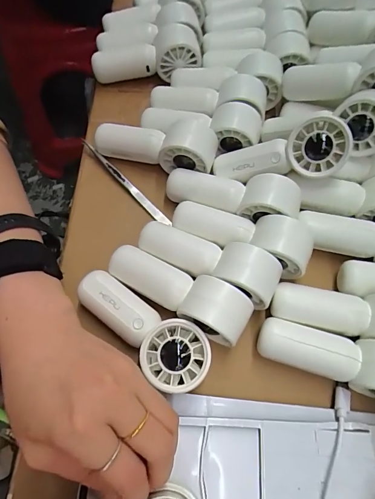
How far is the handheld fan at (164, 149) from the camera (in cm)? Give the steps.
Edge pixels: (95, 146), (218, 146)
True size parallel to the image plane: about 11.1 cm
Size in pixels = 218 - 95 = 123 px
Focal length: about 340 px
Distance from the camera = focal length * true size / size in pixels = 340 * 11.1 / 123 = 30.7 cm
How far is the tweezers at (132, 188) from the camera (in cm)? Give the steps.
Edge pixels: (82, 140), (168, 226)
True size parallel to the image plane: about 11.2 cm
Size in pixels = sqrt((168 - 82)^2 + (226 - 140)^2) = 122 px
Distance from the camera = focal length * true size / size in pixels = 340 * 11.2 / 122 = 31.2 cm
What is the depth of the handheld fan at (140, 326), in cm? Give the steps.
Edge pixels: (94, 270), (197, 387)
True size parallel to the image plane: about 11.2 cm
Size in pixels = sqrt((197 - 94)^2 + (387 - 270)^2) = 156 px
Distance from the camera = focal length * true size / size in pixels = 340 * 11.2 / 156 = 24.4 cm
